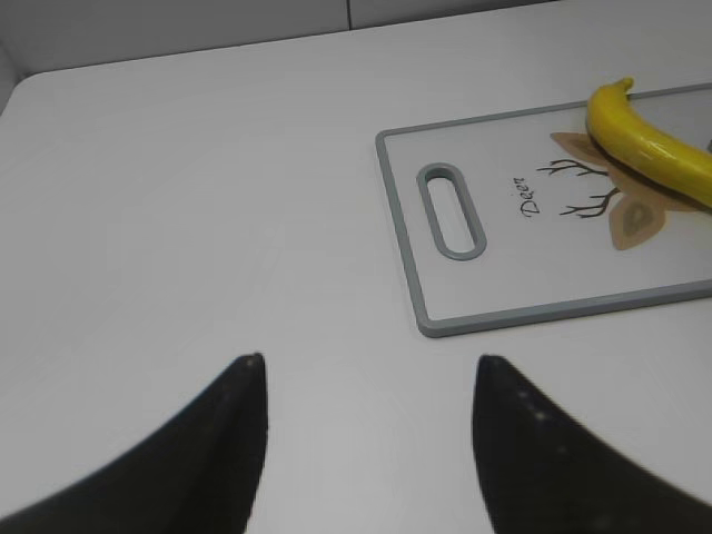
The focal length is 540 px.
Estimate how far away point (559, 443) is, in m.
0.082
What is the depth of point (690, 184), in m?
0.421
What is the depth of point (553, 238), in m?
0.424
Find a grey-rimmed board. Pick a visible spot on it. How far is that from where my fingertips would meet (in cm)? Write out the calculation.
Where the fingertips would meet: pixel (369, 398), depth ≈ 12.0 cm
Grey-rimmed board: pixel (574, 236), depth ≈ 42.4 cm
Ahead = object depth - fingertip depth = 42.4 - 12.0 = 30.4 cm
Right of the fingertips ≈ 16.4 cm
Down from the fingertips ≈ -4.3 cm
Distance = √(ahead² + right² + down²) = √(30.4² + 16.4² + (-4.3)²) = 34.8 cm
